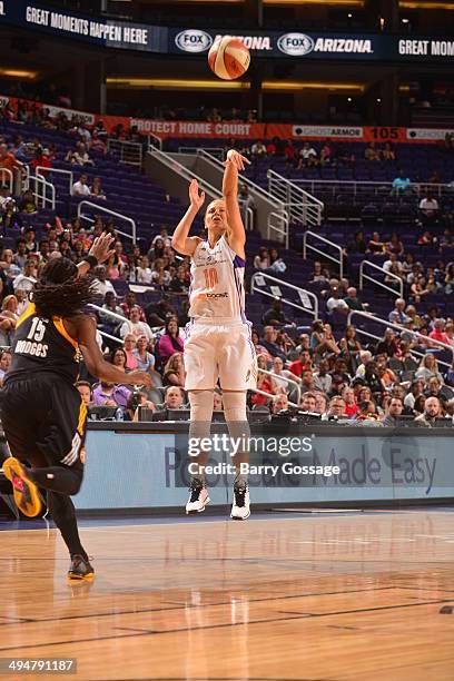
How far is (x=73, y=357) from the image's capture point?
23.0ft

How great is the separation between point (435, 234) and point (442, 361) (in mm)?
10016

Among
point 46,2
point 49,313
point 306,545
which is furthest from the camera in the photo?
point 46,2

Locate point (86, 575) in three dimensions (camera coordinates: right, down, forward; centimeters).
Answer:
(-79, 132, 680)

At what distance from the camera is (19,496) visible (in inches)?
258

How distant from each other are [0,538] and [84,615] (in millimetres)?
4464

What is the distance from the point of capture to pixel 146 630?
510 cm

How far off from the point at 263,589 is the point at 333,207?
29.2m

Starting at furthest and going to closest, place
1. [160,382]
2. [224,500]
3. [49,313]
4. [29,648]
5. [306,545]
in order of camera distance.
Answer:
1. [160,382]
2. [224,500]
3. [306,545]
4. [49,313]
5. [29,648]

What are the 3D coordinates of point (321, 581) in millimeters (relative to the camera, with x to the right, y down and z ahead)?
(537, 1377, 6957)

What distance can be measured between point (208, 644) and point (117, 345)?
1296 cm

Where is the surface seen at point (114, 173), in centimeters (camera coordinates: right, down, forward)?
(-289, -429, 3116)

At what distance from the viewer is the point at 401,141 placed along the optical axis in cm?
4300

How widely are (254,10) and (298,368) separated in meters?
29.9

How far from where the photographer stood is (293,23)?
43219 mm

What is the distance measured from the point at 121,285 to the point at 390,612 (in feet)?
51.8

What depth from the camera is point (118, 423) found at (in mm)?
12641

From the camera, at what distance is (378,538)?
33.3 feet

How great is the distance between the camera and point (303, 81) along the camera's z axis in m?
48.5

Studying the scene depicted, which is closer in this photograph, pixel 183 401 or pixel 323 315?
pixel 183 401

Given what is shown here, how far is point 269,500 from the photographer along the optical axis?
14.0 meters
